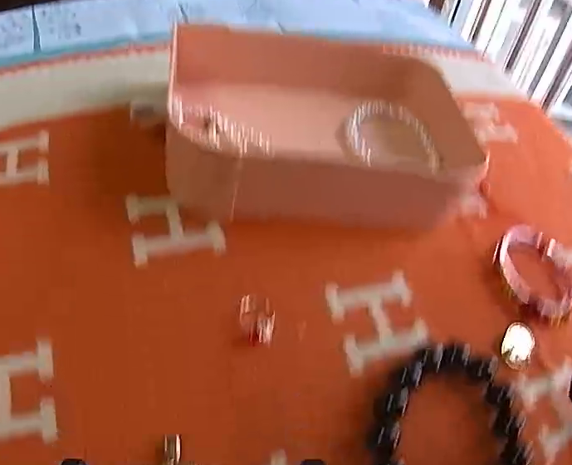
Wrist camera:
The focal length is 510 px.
what is distance of pixel x=378, y=226 to the camera
Somewhere near 277 mm.
Say which is nearer to the lens: pixel x=454, y=356 or pixel x=61, y=437.
Pixel x=61, y=437 is in front.
Of the two, pixel x=219, y=419 and pixel x=36, y=249, which is closest to the camera?
Pixel x=219, y=419 is in front.
How far from the camera would you say pixel x=415, y=414 is?
It's roughly 210 mm from the lens.
